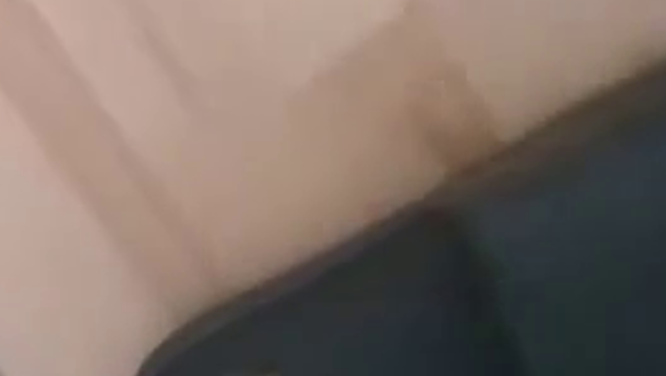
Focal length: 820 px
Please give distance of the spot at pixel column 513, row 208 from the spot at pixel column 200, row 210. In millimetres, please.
99

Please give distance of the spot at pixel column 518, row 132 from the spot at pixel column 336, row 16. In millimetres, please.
62

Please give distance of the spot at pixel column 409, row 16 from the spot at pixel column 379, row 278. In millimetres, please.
76

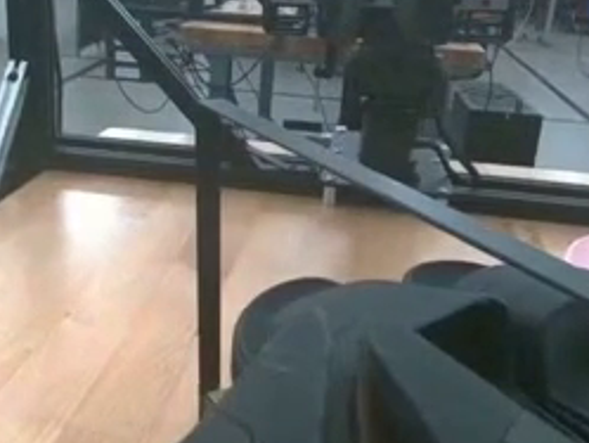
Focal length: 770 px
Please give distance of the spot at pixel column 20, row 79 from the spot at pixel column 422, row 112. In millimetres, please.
392

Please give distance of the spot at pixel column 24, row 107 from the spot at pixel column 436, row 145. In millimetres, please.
413

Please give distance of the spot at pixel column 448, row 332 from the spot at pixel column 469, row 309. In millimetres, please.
15

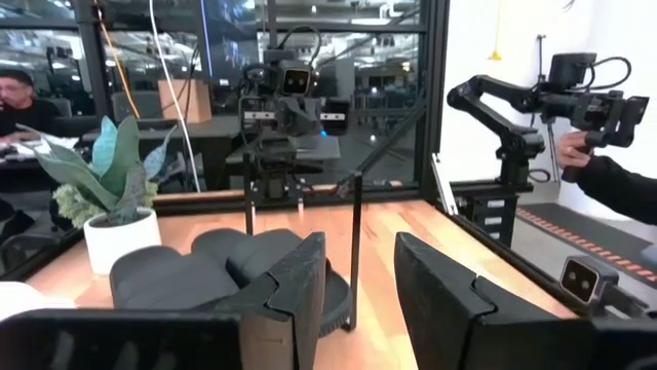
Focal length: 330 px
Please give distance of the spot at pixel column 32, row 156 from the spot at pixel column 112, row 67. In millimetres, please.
1182

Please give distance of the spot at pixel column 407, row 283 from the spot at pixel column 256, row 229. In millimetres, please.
593

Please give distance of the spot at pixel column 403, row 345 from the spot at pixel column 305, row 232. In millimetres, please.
322

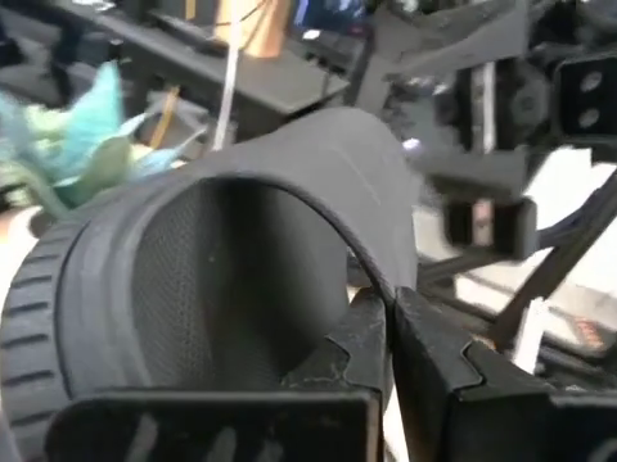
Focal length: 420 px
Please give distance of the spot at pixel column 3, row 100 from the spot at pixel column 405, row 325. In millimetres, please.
404

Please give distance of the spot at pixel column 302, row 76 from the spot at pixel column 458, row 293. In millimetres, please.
728

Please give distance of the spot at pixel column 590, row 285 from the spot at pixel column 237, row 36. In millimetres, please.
3079

